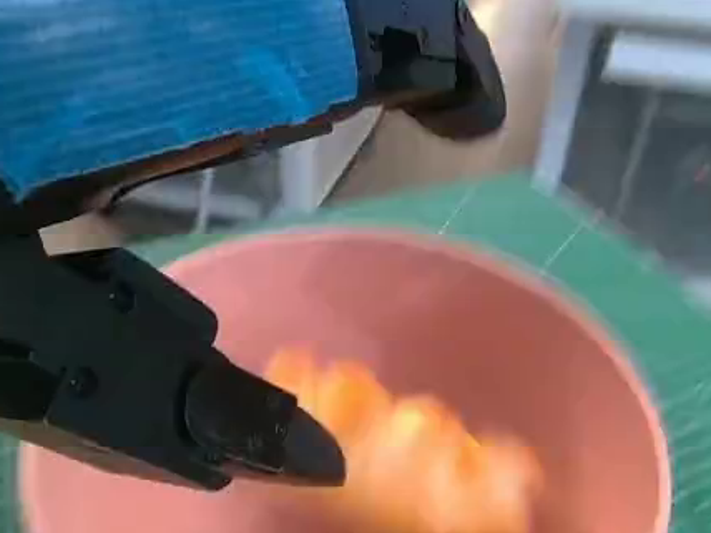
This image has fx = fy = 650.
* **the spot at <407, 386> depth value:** 0.30 m.
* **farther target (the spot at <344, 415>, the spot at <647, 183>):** The spot at <647, 183>.
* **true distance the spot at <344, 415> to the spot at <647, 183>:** 1.03 m.
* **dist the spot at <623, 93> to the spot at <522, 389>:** 0.90 m.
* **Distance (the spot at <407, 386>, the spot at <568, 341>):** 0.08 m.
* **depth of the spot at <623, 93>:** 1.03 m.
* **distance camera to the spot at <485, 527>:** 0.21 m.
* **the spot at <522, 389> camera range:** 0.27 m.
